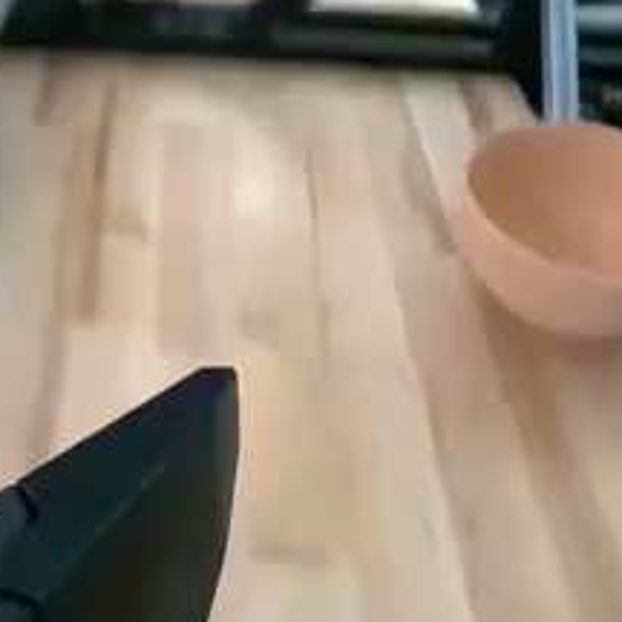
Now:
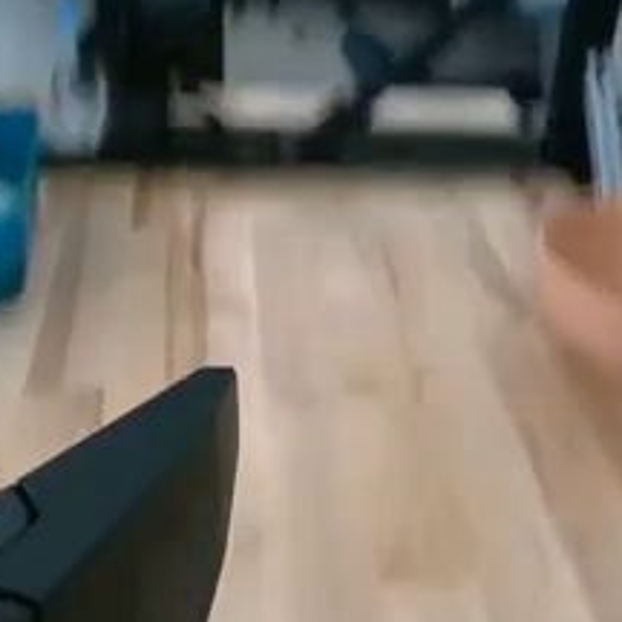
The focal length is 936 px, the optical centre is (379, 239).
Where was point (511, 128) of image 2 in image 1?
[468, 12]
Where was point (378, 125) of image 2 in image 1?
[322, 4]
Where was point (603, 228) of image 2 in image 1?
[537, 171]
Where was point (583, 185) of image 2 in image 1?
[532, 100]
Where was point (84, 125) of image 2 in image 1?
out of view
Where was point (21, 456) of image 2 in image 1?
out of view
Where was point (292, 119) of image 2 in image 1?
out of view
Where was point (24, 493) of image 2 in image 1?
on the gripper
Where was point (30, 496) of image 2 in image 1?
on the gripper
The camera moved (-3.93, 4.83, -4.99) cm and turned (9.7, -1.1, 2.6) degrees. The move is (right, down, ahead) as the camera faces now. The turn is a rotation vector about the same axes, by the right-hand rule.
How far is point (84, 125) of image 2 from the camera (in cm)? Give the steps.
Match in image 1: out of view, so can't triangulate
Depth by eye ~ 76.2 cm
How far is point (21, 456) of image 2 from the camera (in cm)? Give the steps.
Match in image 1: out of view, so can't triangulate
Depth by eye ~ 46.5 cm
